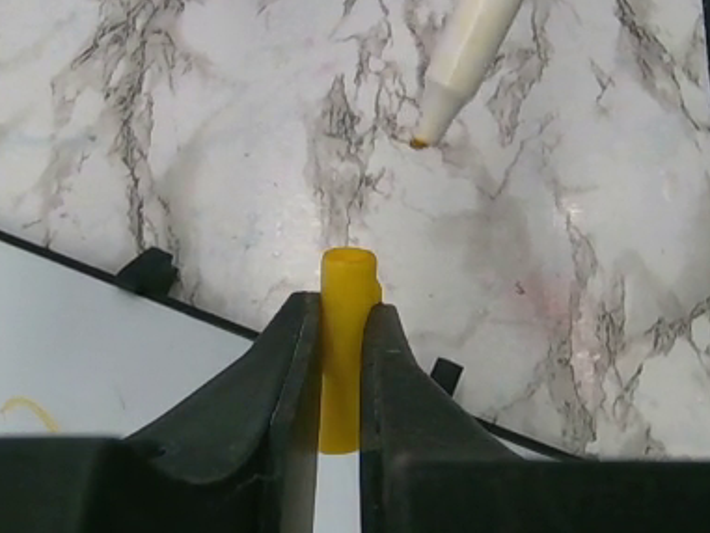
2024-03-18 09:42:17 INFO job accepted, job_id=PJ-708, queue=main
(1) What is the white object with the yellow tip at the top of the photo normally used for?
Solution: It looks like a marker, which is used for writing or drawing.
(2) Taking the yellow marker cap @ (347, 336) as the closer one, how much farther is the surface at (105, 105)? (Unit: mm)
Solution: 267 millimeters.
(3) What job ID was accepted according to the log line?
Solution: PJ-708
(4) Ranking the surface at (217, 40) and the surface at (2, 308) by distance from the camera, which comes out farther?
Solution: The surface at (217, 40).
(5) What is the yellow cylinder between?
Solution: The yellow cylinder is between the two dark gripper fingers.
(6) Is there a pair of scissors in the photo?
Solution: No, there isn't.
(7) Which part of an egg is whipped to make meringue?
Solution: The egg white
